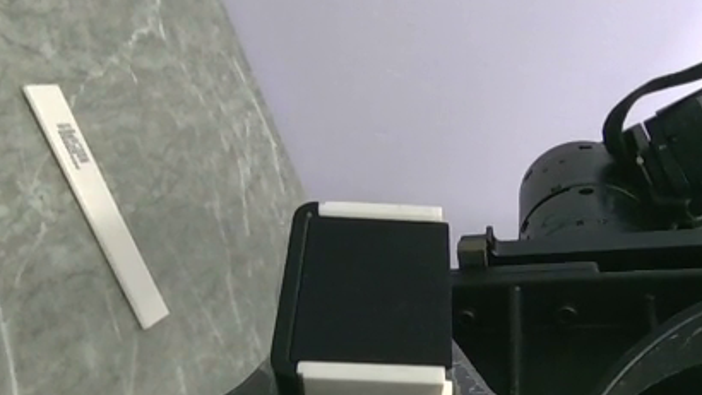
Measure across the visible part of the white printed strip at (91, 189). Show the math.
Real size ≈ 15.0 cm
Edges: (39, 86), (157, 320)
Apparent size = √((157 − 39)² + (320 − 86)²) = 262 px
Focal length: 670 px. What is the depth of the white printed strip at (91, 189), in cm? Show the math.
Depth = focal length × real size ÷ apparent size = 670 × 15.0 ÷ 262 = 38.4 cm
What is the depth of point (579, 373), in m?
0.186
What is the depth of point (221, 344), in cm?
47.5
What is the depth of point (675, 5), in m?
0.692
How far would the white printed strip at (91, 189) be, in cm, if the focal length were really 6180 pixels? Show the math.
Depth = focal length × real size ÷ apparent size = 6180 × 15.0 ÷ 262 = 353.8 cm
